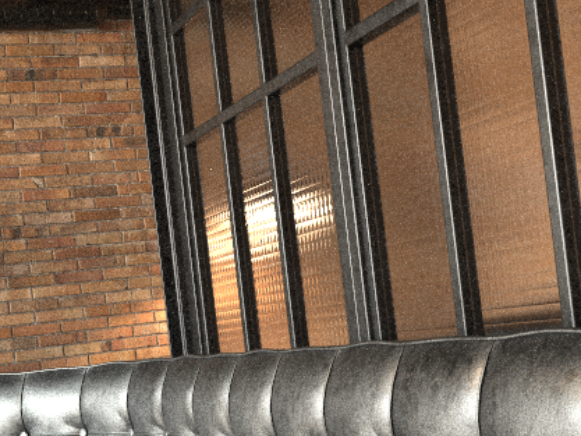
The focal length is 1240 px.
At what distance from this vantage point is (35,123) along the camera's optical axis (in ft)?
24.5

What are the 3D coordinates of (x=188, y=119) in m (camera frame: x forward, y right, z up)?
(3.36, -0.27, 0.26)

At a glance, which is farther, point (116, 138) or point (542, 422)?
point (116, 138)

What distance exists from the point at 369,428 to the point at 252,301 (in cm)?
169

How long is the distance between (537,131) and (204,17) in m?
1.53

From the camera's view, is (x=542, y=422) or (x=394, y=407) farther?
(x=394, y=407)

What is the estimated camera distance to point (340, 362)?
4.73 ft

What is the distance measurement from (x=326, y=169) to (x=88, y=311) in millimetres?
5119

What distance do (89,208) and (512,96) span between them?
5876 mm

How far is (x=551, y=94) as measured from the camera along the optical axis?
1.76 m

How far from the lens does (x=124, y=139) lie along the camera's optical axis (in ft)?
25.1

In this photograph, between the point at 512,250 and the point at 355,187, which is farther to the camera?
the point at 355,187

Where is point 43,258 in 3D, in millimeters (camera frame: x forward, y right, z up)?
(7392, -1459, -243)

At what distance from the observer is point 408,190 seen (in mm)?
2202

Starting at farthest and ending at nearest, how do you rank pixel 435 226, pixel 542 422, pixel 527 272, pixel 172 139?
pixel 172 139 → pixel 435 226 → pixel 527 272 → pixel 542 422

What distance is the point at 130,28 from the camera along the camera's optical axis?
7.77m

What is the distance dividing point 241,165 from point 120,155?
15.5 feet

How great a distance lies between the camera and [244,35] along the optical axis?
9.56 feet

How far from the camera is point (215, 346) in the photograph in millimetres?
3302

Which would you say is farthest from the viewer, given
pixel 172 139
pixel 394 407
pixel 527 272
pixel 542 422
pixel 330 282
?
pixel 172 139

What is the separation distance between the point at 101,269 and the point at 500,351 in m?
6.55

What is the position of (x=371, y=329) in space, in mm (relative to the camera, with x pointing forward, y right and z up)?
(2340, 154, -212)

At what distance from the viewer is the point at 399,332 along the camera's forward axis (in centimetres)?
228
